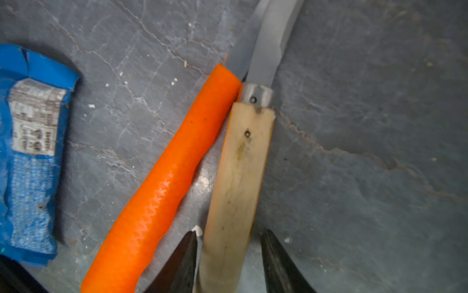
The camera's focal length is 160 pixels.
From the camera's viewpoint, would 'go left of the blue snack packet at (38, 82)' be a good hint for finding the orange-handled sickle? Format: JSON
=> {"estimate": "no"}
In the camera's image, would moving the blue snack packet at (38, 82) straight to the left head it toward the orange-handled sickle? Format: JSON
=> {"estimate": "no"}
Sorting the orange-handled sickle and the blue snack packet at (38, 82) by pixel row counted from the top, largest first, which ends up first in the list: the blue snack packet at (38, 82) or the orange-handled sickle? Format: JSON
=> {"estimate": "the orange-handled sickle"}
